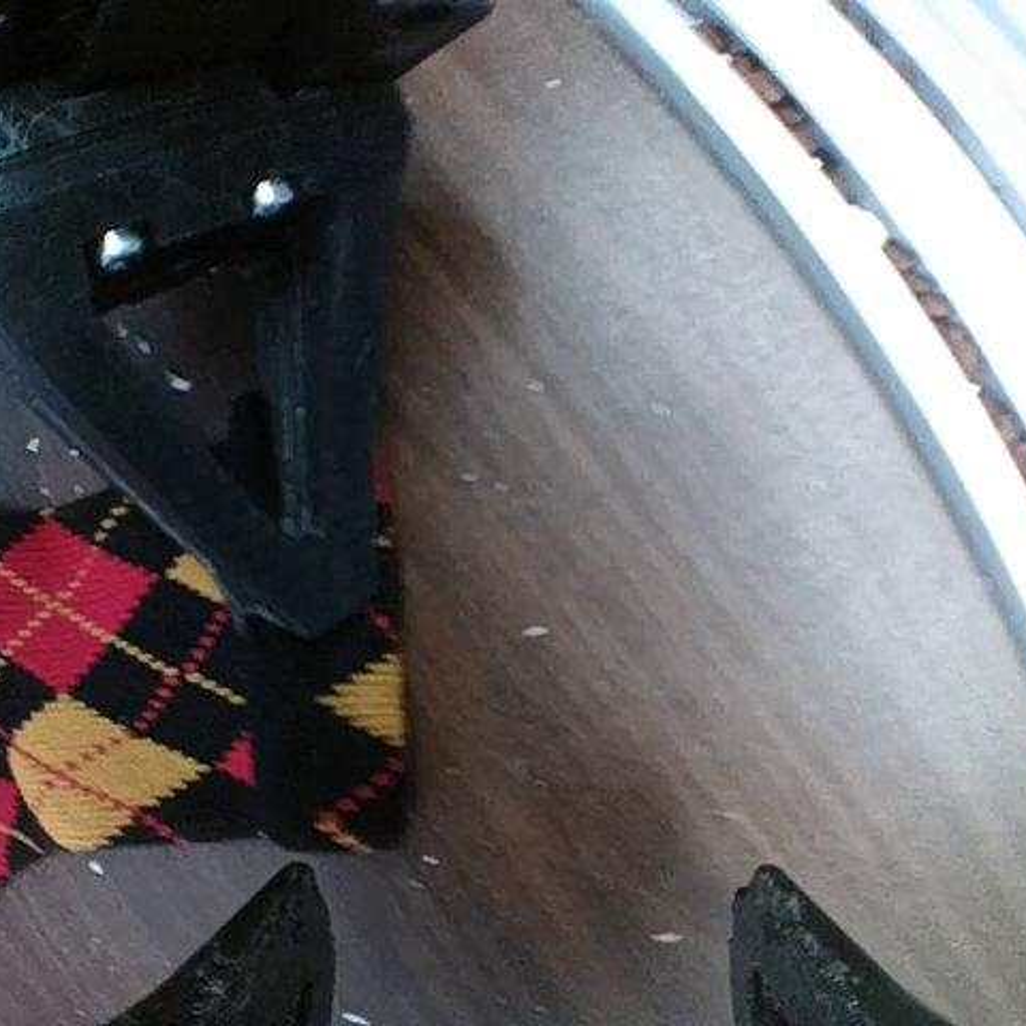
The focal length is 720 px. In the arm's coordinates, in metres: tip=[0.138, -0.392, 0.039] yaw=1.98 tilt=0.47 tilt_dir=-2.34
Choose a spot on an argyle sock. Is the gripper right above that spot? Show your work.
Argyle sock: at (65, 695)
Going straight down, the gripper lands at: (563, 827)
Gap right in the image ≈ -0.104 m
Gap up in the image ≈ 0.018 m
Image right, in the arm's axes = (cos(yaw), sin(yaw)) = (cos(1.98), sin(1.98)) = (-0.398, 0.917)
Image up, in the arm's axes = (-sin(yaw), cos(yaw)) = (-0.917, -0.398)
Move = gap right · image right + gap up · image up = -0.104 · (-0.398, 0.917) + 0.018 · (-0.917, -0.398) = (0.025, -0.103) m
Target = tip + move = (0.138, -0.392) + (0.025, -0.103) = (0.163, -0.495) m
Distance to move = √(0.025² + (-0.103)²) = 0.106 m
Lined up (within 0.02 m)? 0.106 ≥ 0.02, so no
